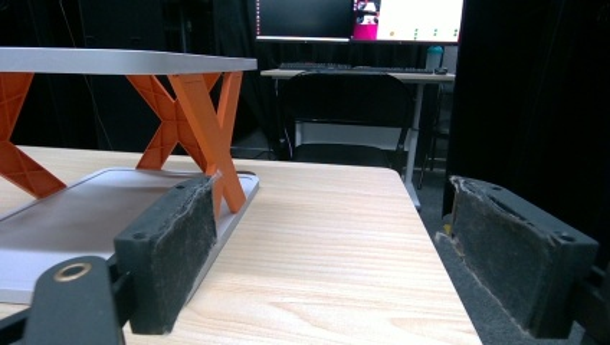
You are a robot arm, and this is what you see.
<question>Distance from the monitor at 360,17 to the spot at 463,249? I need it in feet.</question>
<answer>6.5 feet.</answer>
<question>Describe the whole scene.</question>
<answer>Two dark, worn gripper fingers reach in from the sides over a light wood-grain tabletop. On the left is a rack-like item with pale flat shelves joined by crossed orange legs. Behind the table are a black chair and a desk with screens, set among dark curtains.</answer>
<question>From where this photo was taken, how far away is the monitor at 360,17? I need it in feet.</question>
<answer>6.0 feet.</answer>
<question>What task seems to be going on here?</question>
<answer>The open gripper may be about to handle the orange-legged rack, but the photo doesn't make the task clear.</answer>
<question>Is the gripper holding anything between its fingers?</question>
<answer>No, the gap between them is empty.</answer>
